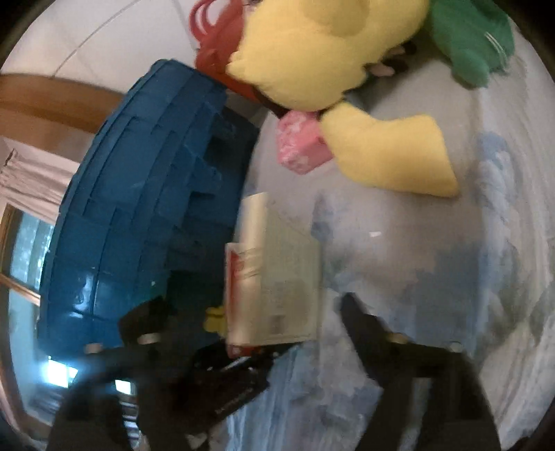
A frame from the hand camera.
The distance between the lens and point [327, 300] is 17.6 cm.
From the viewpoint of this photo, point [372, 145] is 13.4 cm away.
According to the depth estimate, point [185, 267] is 28.0 cm from the camera.
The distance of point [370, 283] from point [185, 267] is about 23.8 cm.
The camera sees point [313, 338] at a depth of 17.1 cm.
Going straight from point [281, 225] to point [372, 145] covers 9.2 cm.
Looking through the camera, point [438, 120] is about 11.9 cm away.
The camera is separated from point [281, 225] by 16.1 cm.
